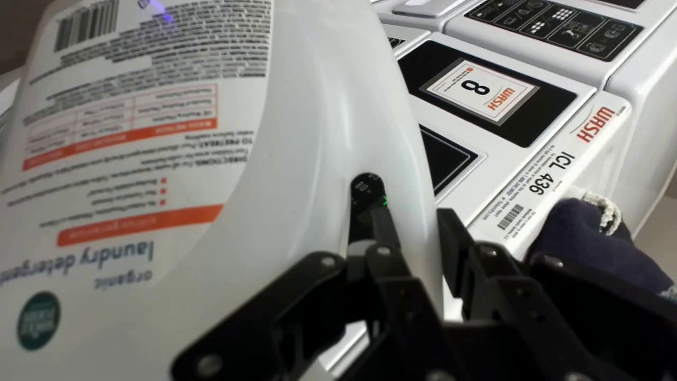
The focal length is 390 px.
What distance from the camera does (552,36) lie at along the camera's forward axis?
489 millimetres

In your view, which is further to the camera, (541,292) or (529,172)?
(529,172)

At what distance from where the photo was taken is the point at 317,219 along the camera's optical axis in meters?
0.16

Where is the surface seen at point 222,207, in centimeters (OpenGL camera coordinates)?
(-4.6, -0.6, -15.0)

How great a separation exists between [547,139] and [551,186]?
0.06 meters

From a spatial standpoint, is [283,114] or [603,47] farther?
[603,47]

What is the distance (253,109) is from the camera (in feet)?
0.54

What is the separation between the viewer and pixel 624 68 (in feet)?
1.43

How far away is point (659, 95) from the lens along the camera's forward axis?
1.553 ft

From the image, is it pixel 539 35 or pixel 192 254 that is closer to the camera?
pixel 192 254

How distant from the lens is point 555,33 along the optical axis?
0.49 m

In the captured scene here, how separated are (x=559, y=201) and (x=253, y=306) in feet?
1.08

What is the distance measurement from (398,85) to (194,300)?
4.82 inches

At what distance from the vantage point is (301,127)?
0.16 m

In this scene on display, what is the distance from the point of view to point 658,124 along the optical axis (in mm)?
561

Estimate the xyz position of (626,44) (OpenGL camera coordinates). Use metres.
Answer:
(0.337, 0.174, -0.459)

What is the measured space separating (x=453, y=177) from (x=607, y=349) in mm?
257

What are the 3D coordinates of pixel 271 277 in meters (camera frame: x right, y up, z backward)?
(-0.026, -0.032, -0.144)

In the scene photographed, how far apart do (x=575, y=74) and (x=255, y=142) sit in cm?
42.7

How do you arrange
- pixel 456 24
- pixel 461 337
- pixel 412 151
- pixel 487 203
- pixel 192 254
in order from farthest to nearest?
pixel 456 24 > pixel 487 203 > pixel 412 151 > pixel 192 254 > pixel 461 337

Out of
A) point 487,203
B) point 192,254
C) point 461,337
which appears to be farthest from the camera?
point 487,203

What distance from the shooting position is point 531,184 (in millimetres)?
345

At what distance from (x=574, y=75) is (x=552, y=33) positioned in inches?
3.47
